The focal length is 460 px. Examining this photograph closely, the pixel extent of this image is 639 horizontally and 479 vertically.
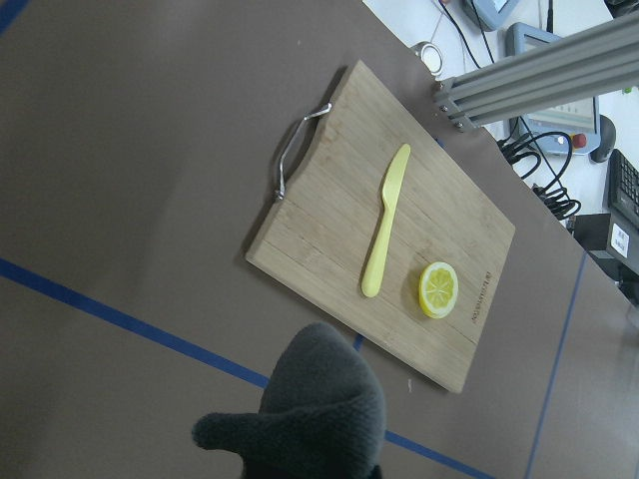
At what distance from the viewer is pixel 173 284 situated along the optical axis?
370mm

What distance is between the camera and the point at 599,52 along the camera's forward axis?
0.41 meters

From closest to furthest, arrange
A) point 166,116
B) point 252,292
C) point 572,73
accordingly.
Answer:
point 166,116 → point 252,292 → point 572,73

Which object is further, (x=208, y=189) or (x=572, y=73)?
(x=572, y=73)

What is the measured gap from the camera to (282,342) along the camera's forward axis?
427mm

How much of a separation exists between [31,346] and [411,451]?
1.317 feet

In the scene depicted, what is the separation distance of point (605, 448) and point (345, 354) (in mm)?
861

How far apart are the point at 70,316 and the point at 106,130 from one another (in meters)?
0.14

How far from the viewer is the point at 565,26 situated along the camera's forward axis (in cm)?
95.7

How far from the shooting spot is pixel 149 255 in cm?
36.0

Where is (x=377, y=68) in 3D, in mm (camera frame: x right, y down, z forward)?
(63, -189, 505)

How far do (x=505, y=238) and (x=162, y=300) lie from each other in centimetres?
45.1

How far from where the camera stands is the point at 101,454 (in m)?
0.34

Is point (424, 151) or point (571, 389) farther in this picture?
point (571, 389)

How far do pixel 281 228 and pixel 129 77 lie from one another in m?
0.17

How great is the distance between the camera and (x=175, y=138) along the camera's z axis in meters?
0.37

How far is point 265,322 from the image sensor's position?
41.8 centimetres

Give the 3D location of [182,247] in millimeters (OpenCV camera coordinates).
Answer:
(-111, 5, 375)

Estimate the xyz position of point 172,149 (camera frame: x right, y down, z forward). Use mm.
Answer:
(-118, -75, 372)

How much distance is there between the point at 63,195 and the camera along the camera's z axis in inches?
12.84

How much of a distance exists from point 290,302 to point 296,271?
1.30 inches

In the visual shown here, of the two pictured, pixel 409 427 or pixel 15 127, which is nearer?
pixel 15 127

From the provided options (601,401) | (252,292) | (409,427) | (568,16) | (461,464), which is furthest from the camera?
(568,16)
